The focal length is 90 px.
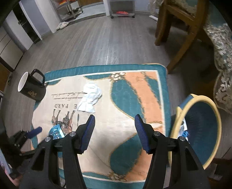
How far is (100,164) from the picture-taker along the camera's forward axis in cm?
18.2

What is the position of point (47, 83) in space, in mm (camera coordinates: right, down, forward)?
(-293, -51, 303)

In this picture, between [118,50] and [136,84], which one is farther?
[118,50]

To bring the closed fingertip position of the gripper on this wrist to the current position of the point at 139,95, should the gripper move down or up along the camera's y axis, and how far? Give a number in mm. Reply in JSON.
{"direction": "up", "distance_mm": 36}

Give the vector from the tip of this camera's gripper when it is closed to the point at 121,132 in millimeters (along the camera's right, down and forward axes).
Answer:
(15, 58, 81)

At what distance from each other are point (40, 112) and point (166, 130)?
436mm

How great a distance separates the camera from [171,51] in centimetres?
58.5

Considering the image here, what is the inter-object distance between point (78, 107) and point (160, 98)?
23.5 centimetres

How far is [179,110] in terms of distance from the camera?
0.592 ft

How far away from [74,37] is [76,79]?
92.3 cm

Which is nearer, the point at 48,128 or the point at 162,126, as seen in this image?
the point at 162,126

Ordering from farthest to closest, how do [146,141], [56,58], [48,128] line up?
[56,58], [48,128], [146,141]

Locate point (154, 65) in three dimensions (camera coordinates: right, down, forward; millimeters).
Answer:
(137, -103, 274)

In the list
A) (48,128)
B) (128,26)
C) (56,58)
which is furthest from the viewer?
(128,26)

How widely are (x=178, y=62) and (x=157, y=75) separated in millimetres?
291

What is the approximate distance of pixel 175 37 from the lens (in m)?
0.666

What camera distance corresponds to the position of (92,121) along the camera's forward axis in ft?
0.348

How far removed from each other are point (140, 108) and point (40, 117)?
363 millimetres

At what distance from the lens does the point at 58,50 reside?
781mm

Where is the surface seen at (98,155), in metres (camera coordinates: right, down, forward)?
(-0.043, 0.156, 0.194)

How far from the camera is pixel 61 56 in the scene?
722 millimetres

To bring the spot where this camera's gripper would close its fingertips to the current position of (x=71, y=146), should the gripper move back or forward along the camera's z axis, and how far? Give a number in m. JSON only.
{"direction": "back", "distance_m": 0.070}

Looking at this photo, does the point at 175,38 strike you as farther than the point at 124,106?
Yes

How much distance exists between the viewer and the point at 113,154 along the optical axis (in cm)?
19.1

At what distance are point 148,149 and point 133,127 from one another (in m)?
0.153

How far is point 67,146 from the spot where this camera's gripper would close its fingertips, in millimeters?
82

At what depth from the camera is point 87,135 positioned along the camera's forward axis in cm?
8.8
